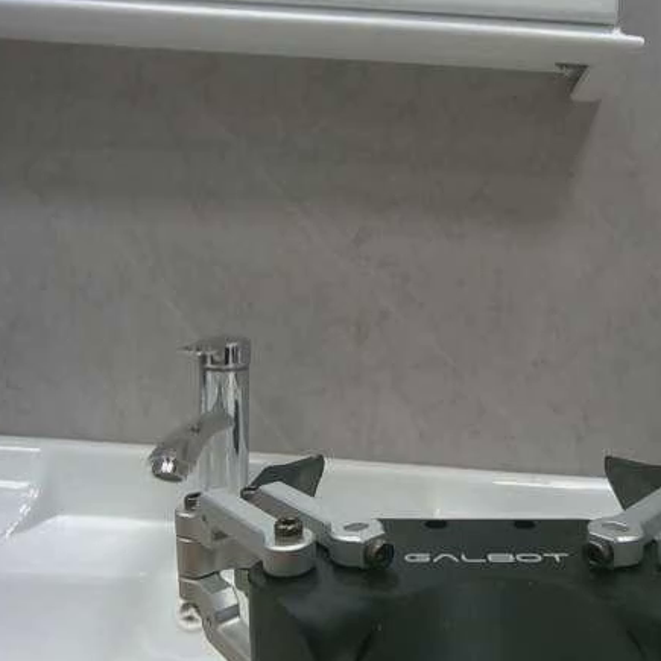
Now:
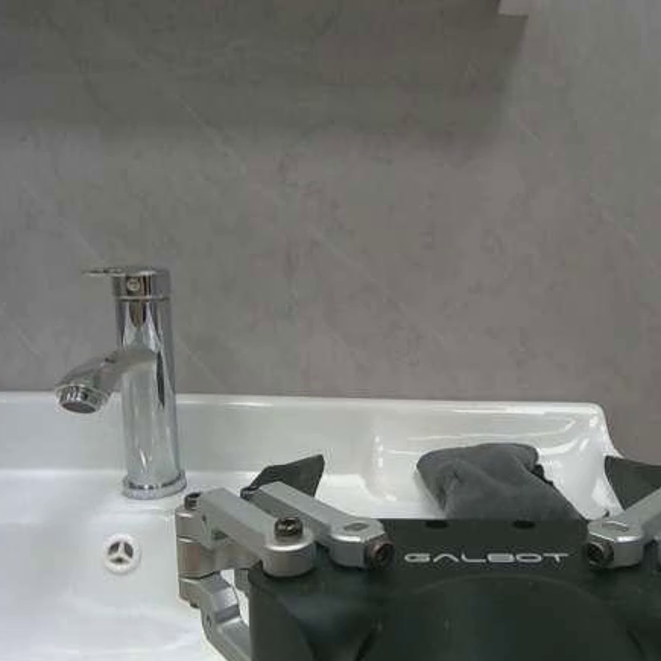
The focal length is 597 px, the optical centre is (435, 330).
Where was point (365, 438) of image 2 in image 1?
[425, 506]
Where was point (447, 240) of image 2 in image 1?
[512, 315]
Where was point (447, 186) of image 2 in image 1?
[515, 263]
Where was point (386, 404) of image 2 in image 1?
[447, 473]
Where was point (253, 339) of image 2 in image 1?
[321, 403]
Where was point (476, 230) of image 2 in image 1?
[541, 306]
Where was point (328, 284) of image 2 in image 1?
[396, 353]
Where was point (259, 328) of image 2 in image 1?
[327, 393]
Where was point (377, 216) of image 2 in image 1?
[446, 290]
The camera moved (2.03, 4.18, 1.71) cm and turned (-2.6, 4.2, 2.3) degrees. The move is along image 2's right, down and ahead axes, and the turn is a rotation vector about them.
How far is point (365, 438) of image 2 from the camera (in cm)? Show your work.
Match in image 1: (425, 506)
Lens distortion: small
With the camera's turn undone = (425, 506) rotated by (2.6, -4.2, -2.3) degrees = (388, 479)
Disparity in y = 479 - 438 = 41 px
Pixels from centre = 479 - 330 = 149 px
Depth = (focal length * move down - pixels from centre * move ahead) / disparity = (597 * 4.18 - 149 * 1.71) / 41 = (2495.46 - 254.79) / 41 = 2240.67 / 41 = 54.7 cm
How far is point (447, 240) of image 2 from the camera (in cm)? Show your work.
Match in image 1: (512, 315)
Lens distortion: small
With the camera's turn undone = (512, 315) rotated by (2.6, -4.2, -2.3) degrees = (467, 286)
Disparity in y = 286 - 240 = 46 px
Pixels from centre = 286 - 330 = -44 px
Depth = (focal length * move down - pixels from centre * move ahead) / disparity = (597 * 4.18 - (-44) * 1.71) / 46 = (2495.46 - (-75.24)) / 46 = 2570.7 / 46 = 55.9 cm
